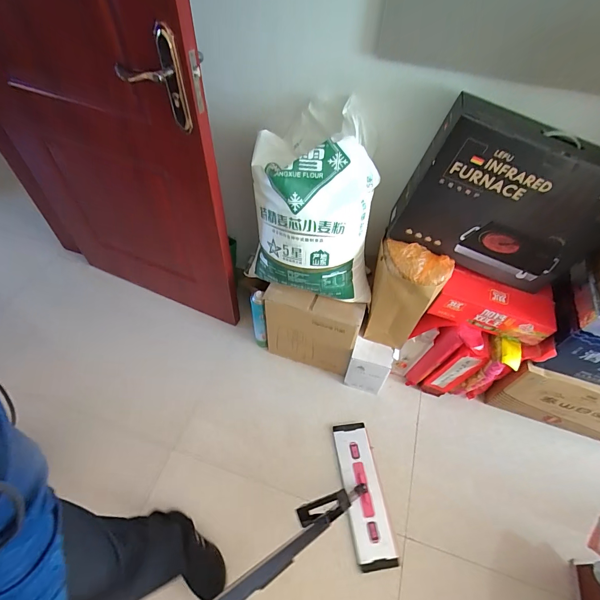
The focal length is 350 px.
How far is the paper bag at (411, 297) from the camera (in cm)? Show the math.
Edge pixels: (420, 245), (385, 345)
Actual span: about 35.2 cm
Apparent span = sqrt((420 - 385)^2 + (345 - 245)^2) = 106 px
Depth = focal length * actual span / apparent span = 350 * 35.2 / 106 = 116.2 cm
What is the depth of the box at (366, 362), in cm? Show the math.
Edge pixels: (377, 343), (362, 390)
Actual span: about 18.7 cm
Apparent span = sqrt((377 - 362)^2 + (390 - 343)^2) = 49 px
Depth = focal length * actual span / apparent span = 350 * 18.7 / 49 = 133.6 cm
